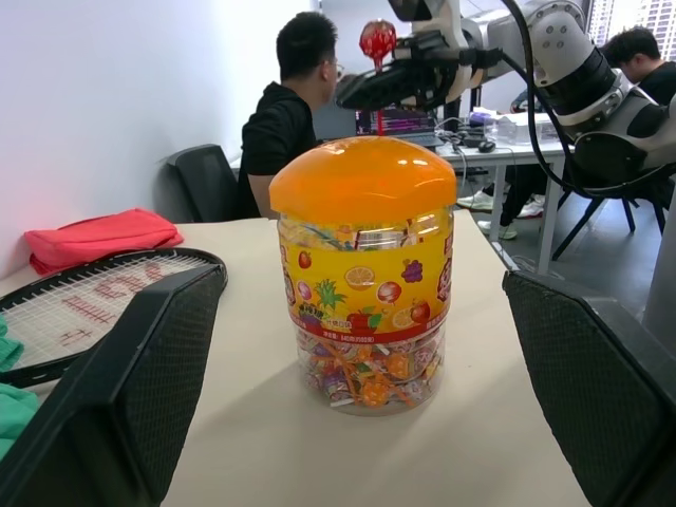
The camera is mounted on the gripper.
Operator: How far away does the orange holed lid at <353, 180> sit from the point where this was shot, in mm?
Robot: 264 mm.
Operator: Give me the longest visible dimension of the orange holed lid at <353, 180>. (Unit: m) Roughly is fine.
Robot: 0.13 m.
